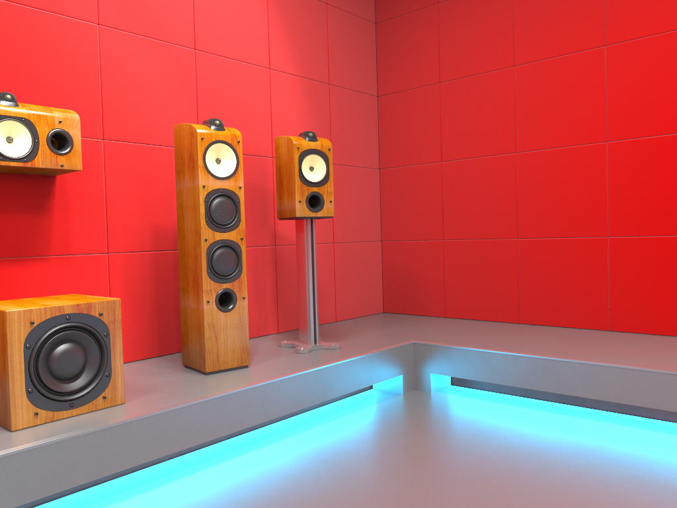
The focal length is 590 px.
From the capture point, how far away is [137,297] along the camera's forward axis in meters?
2.70

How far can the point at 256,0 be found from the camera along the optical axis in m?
3.24

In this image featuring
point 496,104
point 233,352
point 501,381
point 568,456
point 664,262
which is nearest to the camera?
point 568,456

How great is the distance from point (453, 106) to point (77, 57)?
7.15 ft

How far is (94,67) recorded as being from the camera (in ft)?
8.35

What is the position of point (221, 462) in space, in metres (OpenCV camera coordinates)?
(-0.42, 0.75, 2.10)

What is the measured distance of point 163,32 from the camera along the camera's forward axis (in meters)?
2.80

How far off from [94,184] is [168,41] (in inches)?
31.9

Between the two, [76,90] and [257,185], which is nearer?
[76,90]

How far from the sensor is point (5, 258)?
2.28 metres

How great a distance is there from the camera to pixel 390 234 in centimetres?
404

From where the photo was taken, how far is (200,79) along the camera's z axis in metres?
2.96

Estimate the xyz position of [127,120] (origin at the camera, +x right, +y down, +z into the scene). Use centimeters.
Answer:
(-96, -60, 266)

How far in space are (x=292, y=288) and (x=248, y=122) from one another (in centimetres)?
98

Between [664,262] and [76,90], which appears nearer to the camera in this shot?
[76,90]

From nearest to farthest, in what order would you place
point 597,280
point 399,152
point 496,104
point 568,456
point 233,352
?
point 568,456, point 233,352, point 597,280, point 496,104, point 399,152

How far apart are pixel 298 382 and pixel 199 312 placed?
0.49m

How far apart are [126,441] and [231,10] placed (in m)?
2.28

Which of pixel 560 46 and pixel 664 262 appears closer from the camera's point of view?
pixel 664 262

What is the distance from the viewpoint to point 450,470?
1.97 metres

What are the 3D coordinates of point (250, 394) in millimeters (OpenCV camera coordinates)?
(-326, 523, 2183)

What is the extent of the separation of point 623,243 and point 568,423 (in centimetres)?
112

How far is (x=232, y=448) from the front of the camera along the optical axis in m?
2.24
